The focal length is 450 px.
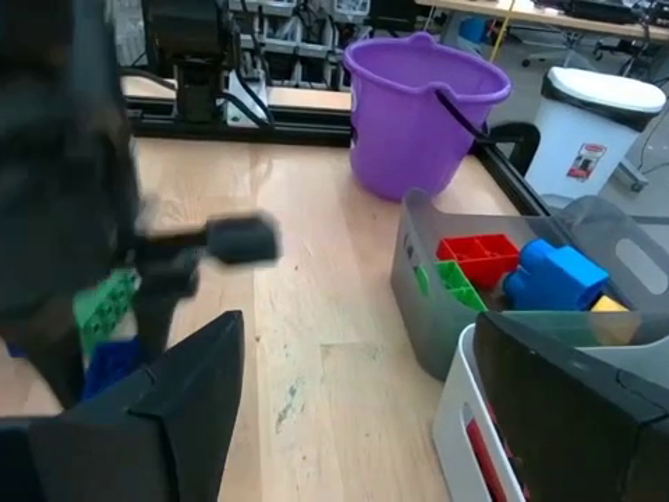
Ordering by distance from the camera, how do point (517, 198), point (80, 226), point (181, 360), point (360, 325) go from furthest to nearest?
point (517, 198) → point (360, 325) → point (80, 226) → point (181, 360)

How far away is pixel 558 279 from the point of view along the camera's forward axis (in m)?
0.340

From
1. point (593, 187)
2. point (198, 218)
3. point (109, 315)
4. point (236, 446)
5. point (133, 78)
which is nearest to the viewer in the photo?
point (236, 446)

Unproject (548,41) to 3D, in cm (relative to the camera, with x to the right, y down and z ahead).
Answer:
(190.7, -187.2, 409.5)

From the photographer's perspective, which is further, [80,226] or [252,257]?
[252,257]

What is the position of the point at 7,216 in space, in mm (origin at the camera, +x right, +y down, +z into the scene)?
(-100, -10, 135)

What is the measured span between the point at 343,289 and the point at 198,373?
1.005 feet

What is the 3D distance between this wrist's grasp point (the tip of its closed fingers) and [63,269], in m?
0.106

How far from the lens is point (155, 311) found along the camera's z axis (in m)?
0.204

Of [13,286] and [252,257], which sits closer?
[13,286]

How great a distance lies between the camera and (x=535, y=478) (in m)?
0.083

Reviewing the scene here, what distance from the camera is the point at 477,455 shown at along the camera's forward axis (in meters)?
0.227

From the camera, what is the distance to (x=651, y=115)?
1.786 m

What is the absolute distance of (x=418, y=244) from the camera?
0.319 m

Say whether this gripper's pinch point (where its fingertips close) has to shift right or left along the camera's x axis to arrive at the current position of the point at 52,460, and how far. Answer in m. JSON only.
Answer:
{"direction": "left", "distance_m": 0.032}

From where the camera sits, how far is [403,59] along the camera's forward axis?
19.70 inches

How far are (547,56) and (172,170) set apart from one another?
13.986 feet

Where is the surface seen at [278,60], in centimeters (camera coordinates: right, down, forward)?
(-27.0, -90.3, 214.8)

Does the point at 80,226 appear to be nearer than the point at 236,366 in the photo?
No

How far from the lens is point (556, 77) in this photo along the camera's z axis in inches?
71.56

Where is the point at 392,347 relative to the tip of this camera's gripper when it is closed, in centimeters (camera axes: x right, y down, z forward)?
(3.6, 5.3, 22.8)

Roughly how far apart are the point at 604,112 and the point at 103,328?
1.964m

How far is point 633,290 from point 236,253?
328 millimetres

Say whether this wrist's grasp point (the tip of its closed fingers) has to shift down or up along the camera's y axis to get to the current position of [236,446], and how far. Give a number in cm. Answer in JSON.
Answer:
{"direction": "down", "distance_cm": 9.6}

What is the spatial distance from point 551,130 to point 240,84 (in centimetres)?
166.5

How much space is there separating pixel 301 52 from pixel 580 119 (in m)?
1.219

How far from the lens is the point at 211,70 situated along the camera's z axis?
1.646ft
